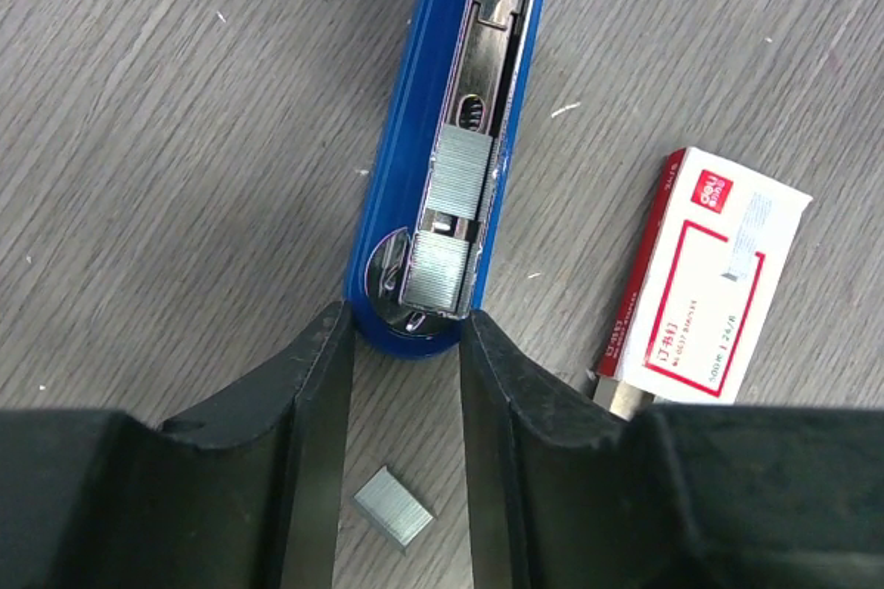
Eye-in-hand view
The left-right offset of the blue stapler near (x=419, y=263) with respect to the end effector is 4 mm to the right.
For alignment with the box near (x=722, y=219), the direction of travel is right.
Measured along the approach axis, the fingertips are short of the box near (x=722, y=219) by 27 mm.
